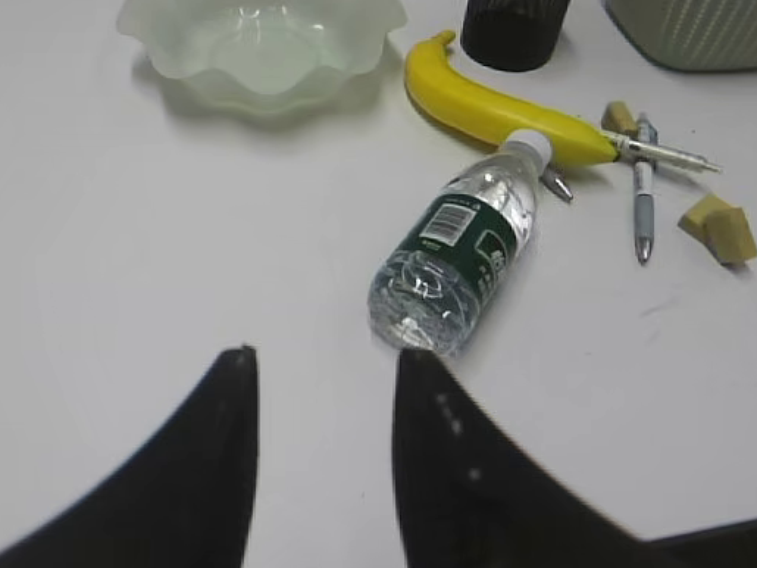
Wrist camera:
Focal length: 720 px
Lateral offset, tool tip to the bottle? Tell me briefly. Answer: Close to 5.7 cm right.
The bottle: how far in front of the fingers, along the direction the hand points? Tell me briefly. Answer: Roughly 22.5 cm.
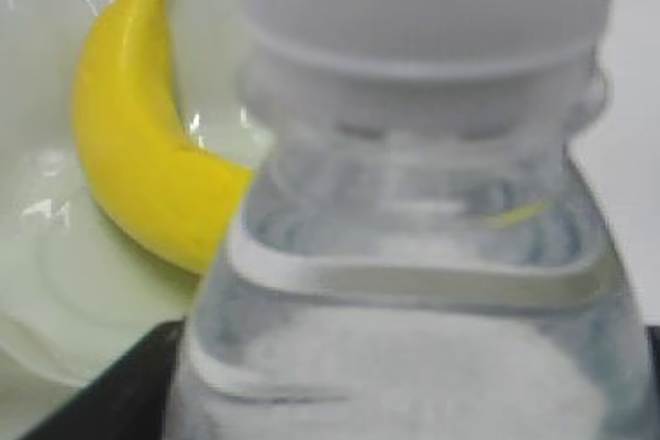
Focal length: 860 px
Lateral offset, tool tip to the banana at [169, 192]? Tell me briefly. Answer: Close to 6.8 cm left.
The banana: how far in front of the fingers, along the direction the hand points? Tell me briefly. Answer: Roughly 13.2 cm.
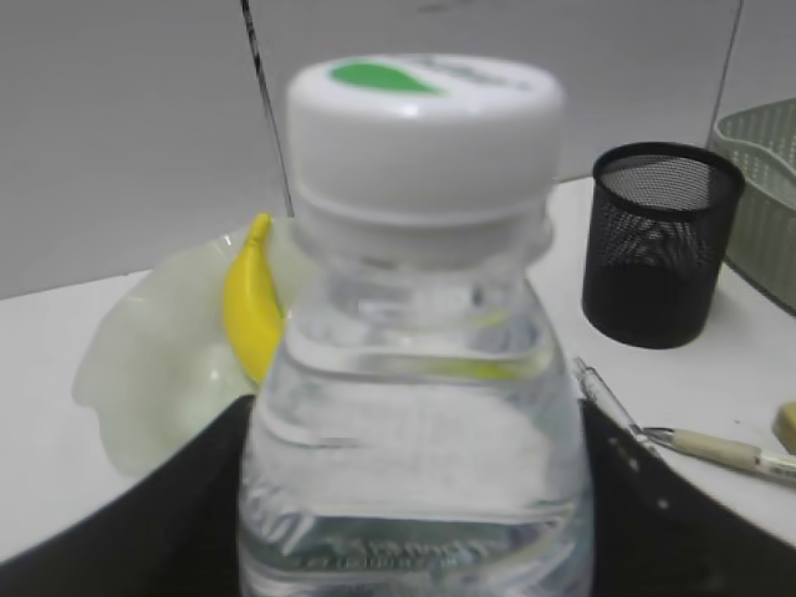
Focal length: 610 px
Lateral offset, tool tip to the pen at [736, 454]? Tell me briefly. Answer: Close to 16.3 cm right.
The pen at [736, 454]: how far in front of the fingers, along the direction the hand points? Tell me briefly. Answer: Roughly 15.4 cm.
